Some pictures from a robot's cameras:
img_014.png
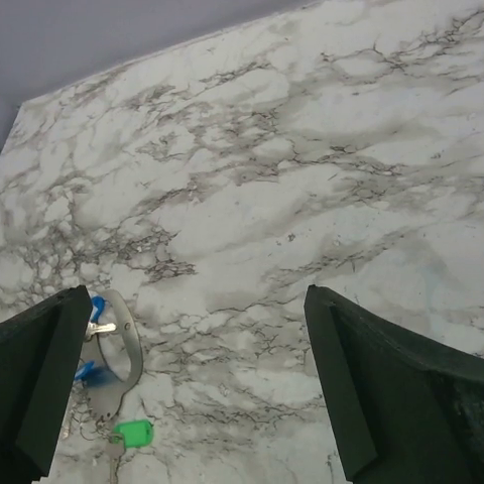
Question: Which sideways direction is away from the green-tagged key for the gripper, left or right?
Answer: right

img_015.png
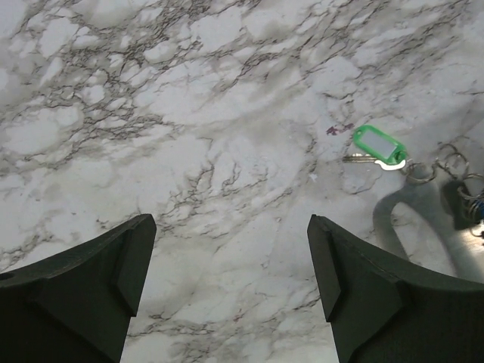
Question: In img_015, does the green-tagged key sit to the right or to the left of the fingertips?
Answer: right

